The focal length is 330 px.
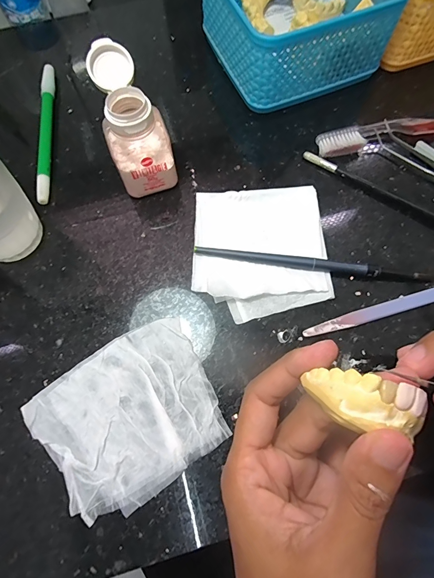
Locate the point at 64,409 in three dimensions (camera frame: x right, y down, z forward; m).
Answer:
(-0.096, 0.076, 0.205)

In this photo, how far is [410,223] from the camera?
0.246 metres

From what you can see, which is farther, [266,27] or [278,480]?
[266,27]

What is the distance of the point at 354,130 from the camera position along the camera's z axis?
0.859 feet

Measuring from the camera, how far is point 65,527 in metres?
0.184

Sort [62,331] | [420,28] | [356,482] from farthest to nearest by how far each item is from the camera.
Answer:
[420,28], [62,331], [356,482]

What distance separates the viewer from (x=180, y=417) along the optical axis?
0.203 metres

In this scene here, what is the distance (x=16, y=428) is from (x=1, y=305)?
0.277 feet

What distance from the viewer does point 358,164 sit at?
0.265 metres

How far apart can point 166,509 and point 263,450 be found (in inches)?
3.06

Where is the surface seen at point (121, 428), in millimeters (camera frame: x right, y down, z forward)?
(-59, 86, 201)

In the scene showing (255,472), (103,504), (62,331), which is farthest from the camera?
(62,331)

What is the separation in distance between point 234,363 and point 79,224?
0.516 feet

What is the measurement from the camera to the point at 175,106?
0.291 meters

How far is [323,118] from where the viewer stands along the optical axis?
28.1cm

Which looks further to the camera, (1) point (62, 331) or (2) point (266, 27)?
(2) point (266, 27)

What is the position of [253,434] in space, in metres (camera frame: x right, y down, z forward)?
(0.017, 0.069, 0.155)

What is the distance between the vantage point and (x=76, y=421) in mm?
203

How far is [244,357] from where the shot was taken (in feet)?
0.705

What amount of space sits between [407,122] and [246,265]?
18.8cm

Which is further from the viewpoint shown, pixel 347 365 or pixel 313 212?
pixel 313 212

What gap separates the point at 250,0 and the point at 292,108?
0.110m

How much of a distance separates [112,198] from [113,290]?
0.255ft
